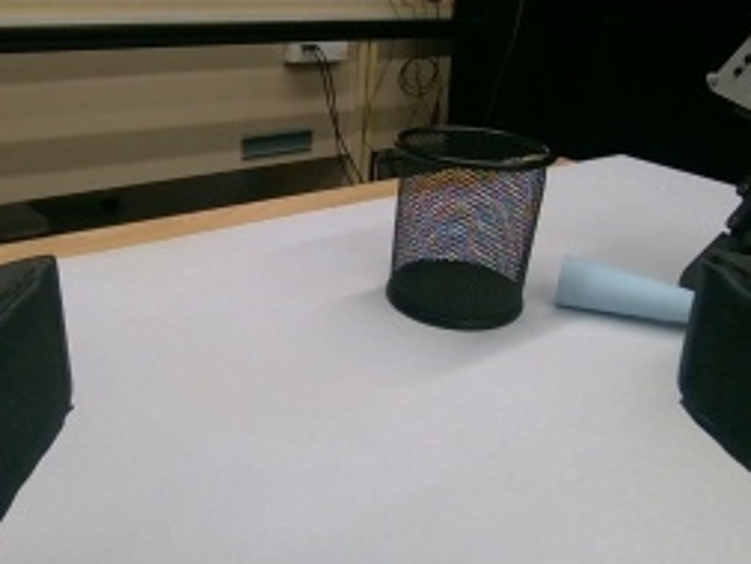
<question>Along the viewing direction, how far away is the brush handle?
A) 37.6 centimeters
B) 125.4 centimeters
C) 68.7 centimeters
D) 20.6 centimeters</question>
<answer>A</answer>
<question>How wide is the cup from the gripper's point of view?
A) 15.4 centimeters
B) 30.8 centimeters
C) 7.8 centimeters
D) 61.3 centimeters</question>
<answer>C</answer>
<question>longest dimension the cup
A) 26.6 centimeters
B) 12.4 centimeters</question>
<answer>B</answer>
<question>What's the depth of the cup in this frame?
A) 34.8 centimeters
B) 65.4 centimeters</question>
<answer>A</answer>
